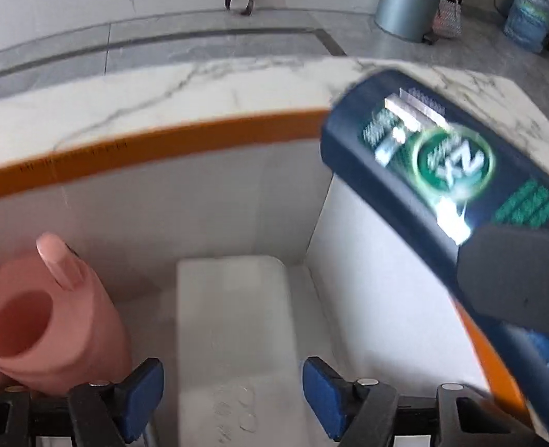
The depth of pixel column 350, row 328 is 188 mm.
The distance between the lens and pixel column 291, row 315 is 183 mm.
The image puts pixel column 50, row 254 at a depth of 116 mm.
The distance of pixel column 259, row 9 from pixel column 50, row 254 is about 1527 mm.
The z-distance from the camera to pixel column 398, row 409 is 84 mm.
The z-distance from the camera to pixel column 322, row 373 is 112 mm.
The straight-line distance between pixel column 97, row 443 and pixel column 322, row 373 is 71 mm.
